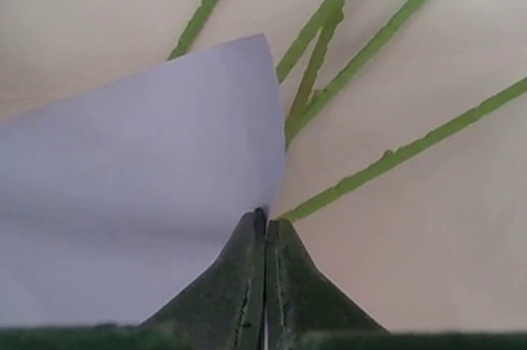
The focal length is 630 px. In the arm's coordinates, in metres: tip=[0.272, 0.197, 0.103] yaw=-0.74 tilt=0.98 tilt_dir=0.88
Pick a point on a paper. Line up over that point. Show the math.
Paper: pixel (75, 212)
Where the gripper would land: (290, 225)
Error right in the picture: about -0.063 m
Error up in the picture: about 0.004 m
Picture right, in the arm's axes = (cos(yaw), sin(yaw)) = (cos(-0.74), sin(-0.74)) = (0.738, -0.674)
Picture up, in the arm's axes = (-sin(yaw), cos(yaw)) = (0.674, 0.738)
Move = error right * picture right + error up * picture up = -0.063 * (0.738, -0.674) + 0.004 * (0.674, 0.738) = (-0.044, 0.045) m
Target = tip + move = (0.272, 0.197) + (-0.044, 0.045) = (0.228, 0.242) m
Distance to move = sqrt((-0.044)^2 + 0.045^2) = 0.063 m
Lined up already (within 0.02 m)? 0.063 >= 0.02, so no
